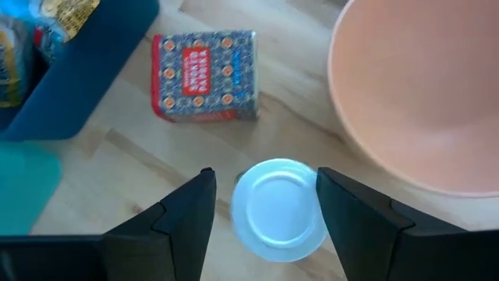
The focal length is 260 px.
If this photo were printed as a transparency, would the pink bowl near (413, 69) appear on the left or right when viewed face-up?
Right
If I flick the pink bowl near (413, 69) sideways toward whichever left-or-right border of the image is farthest, does it go left or right?
Left
